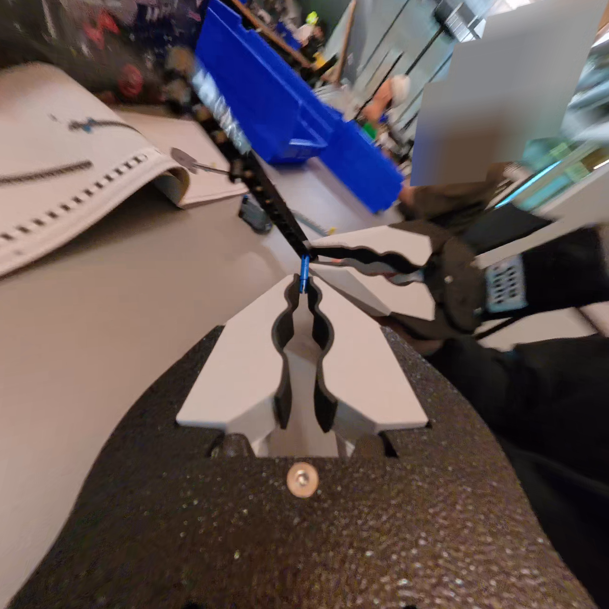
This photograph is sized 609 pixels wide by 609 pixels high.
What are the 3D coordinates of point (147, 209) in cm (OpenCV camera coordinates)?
(-13.2, -8.0, 21.5)

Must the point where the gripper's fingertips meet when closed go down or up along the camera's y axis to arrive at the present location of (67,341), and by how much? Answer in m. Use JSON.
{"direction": "down", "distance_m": 0.033}

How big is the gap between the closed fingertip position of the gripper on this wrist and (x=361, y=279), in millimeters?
36

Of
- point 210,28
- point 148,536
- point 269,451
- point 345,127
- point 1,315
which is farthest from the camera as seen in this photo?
point 345,127

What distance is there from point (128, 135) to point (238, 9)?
3.504m

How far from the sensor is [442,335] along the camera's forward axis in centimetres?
18.8

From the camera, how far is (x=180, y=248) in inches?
8.38

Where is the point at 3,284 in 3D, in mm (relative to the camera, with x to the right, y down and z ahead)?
(-152, -10, 128)

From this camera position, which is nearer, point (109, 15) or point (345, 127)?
point (109, 15)

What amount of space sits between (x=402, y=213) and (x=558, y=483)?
3.041ft

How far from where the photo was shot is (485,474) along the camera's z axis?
0.179ft

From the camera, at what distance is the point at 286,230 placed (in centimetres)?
12.4

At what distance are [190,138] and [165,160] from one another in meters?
0.172

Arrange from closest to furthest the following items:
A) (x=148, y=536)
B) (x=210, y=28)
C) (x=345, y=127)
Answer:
(x=148, y=536), (x=210, y=28), (x=345, y=127)

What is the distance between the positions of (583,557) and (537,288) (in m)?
0.190

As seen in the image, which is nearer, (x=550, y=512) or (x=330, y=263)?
(x=330, y=263)

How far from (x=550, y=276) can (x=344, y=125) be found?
62.9 centimetres

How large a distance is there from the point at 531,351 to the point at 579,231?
271 millimetres

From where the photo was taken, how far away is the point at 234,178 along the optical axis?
8.4 centimetres

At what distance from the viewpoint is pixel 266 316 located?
10.1 cm

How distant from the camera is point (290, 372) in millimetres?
209

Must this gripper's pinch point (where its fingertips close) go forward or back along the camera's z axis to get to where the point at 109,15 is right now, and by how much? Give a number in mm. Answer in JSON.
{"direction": "forward", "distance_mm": 57}

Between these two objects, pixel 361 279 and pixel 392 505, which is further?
pixel 361 279

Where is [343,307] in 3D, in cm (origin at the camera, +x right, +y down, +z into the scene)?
(1.6, 0.1, 10.6)

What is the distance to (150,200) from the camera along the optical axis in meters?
0.222

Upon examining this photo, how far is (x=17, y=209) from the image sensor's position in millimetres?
146

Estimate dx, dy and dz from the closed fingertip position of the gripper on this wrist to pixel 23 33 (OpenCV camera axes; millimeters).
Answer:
(-190, -169, 20)
